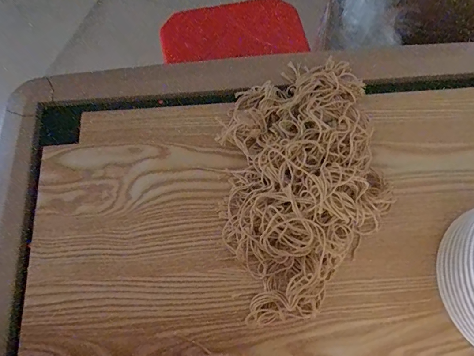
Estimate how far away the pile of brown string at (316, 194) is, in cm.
35.5
